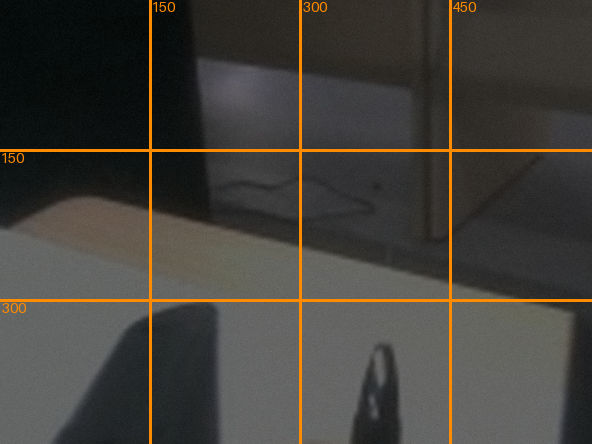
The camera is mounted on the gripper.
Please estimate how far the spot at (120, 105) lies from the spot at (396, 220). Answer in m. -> That's roughly 0.86 m.
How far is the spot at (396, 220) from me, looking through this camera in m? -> Estimated at 2.07 m.
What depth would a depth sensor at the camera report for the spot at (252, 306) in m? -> I'd estimate 0.48 m.
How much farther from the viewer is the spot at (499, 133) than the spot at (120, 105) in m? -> The spot at (499, 133) sits 0.66 m further back.
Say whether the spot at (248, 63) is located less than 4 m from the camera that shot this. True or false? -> True.
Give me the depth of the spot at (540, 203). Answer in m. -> The spot at (540, 203) sits about 2.13 m away.
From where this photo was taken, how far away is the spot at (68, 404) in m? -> I'd estimate 0.42 m.
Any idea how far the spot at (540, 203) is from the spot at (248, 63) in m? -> About 0.76 m apart.
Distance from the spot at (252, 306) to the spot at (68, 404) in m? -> It's about 0.11 m.
